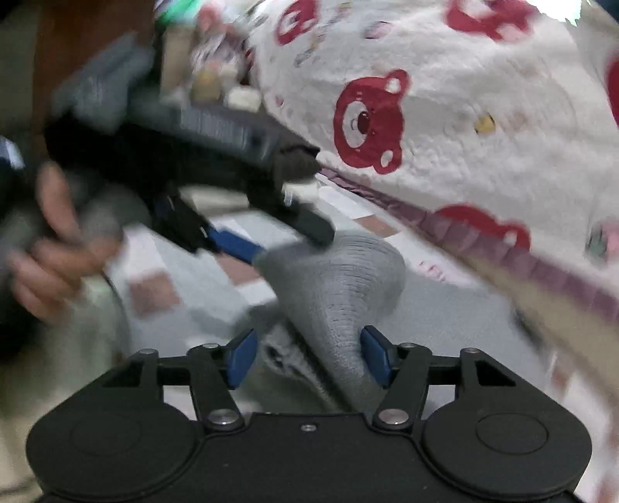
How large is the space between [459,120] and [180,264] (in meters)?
0.515

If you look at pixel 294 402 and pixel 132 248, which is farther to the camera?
pixel 132 248

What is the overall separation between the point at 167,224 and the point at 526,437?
216 mm

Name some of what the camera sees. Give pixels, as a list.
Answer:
- grey garment (341, 286)

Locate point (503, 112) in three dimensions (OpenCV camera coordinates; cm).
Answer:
(32.7, -26.5, 34.3)

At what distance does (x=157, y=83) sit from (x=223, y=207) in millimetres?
722

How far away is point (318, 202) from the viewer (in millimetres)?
570

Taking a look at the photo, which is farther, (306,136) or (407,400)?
(306,136)

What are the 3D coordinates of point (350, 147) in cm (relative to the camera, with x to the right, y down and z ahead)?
(10.2, -29.0, 62.9)

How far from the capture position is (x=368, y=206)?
1.975 feet

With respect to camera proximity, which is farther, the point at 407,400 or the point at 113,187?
the point at 113,187

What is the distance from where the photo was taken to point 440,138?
0.454m

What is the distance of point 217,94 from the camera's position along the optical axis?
71.2 centimetres

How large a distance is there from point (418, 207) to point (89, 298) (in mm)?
562

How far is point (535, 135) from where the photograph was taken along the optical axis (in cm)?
31.2

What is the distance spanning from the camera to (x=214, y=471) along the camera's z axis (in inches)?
1.63

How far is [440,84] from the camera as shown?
411mm

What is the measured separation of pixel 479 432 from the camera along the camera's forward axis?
4.7 centimetres
